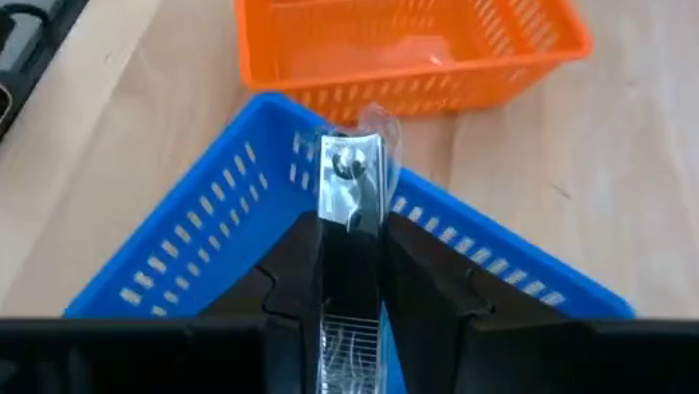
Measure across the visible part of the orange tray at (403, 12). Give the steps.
Real size: about 15.0 cm
Edge pixels: (237, 19), (571, 10)
Apparent size = sqrt((571 - 237)^2 + (19 - 10)^2) = 334 px
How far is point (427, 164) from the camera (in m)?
0.223
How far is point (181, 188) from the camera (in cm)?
15.7
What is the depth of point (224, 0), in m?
0.271
